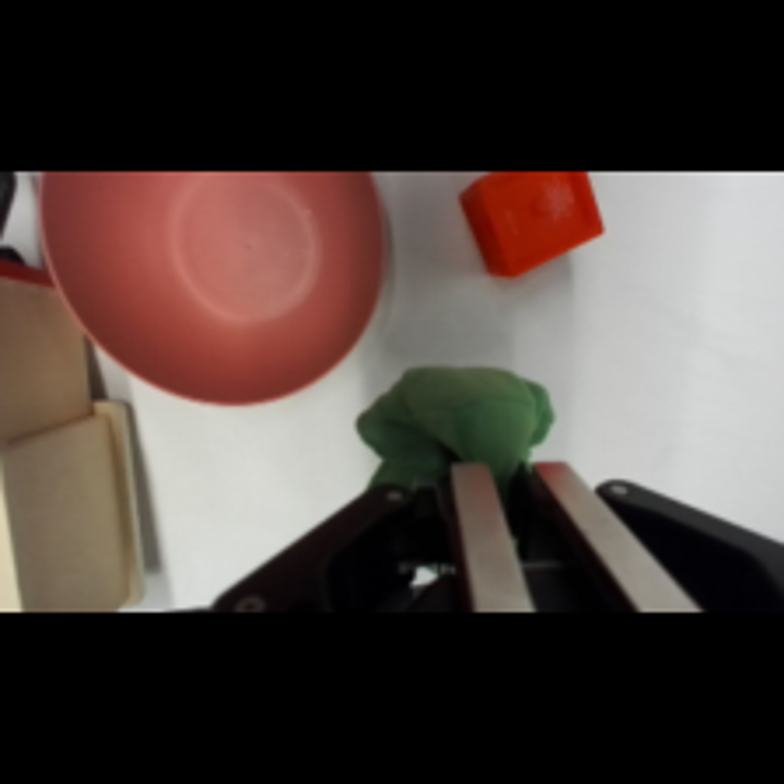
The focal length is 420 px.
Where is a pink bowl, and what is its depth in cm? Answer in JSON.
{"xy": [208, 288], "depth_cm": 27.8}
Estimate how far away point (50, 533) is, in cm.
23.5
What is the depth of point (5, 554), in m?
0.199
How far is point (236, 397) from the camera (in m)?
0.245
